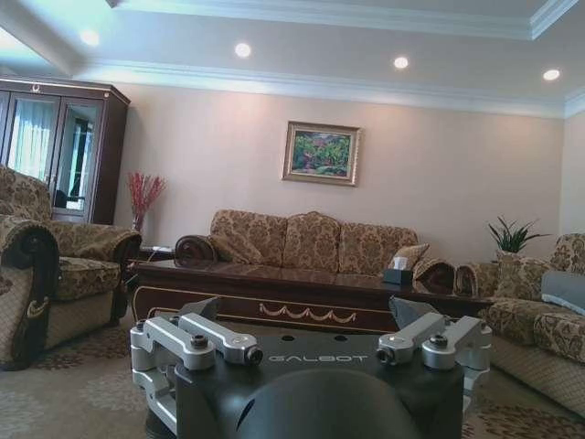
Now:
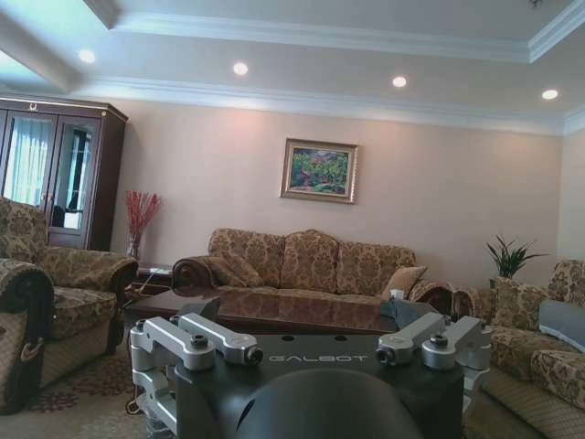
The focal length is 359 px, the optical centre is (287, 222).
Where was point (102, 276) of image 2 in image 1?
[106, 247]
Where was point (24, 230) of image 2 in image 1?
[28, 201]
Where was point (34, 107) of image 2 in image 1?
[37, 88]
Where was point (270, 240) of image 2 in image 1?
[272, 221]
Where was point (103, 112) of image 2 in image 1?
[106, 93]
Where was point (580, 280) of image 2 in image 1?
[582, 252]
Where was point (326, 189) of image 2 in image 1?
[328, 172]
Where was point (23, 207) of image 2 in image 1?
[27, 178]
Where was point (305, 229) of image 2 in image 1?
[307, 210]
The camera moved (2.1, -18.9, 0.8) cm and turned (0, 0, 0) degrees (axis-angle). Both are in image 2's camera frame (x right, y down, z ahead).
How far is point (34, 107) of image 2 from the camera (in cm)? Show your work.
Match in image 1: (37, 88)
Lens distortion: small
With the camera's turn undone = (37, 88) rotated by (0, 0, 0) degrees = (37, 88)
Shift in y = 88 - 107 = -19 px
Pixels from centre = 88 - 222 = -134 px
Depth = (focal length · move down - pixels from centre · move ahead) / shift = (359 · (-18.9) - (-134) · 0.8) / (-19) = (-6785.1 - (-107.2)) / (-19) = -6677.9 / (-19) = 351.5 cm
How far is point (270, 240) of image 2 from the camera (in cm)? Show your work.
Match in image 1: (272, 221)
Lens distortion: small
With the camera's turn undone = (272, 221) rotated by (0, 0, 0) degrees = (272, 221)
Shift in y = 221 - 240 = -19 px
Pixels from centre = 221 - 222 = -1 px
Depth = (focal length · move down - pixels from centre · move ahead) / shift = (359 · (-18.9) - (-1) · 0.8) / (-19) = (-6785.1 - (-0.8)) / (-19) = -6784.3 / (-19) = 357.1 cm
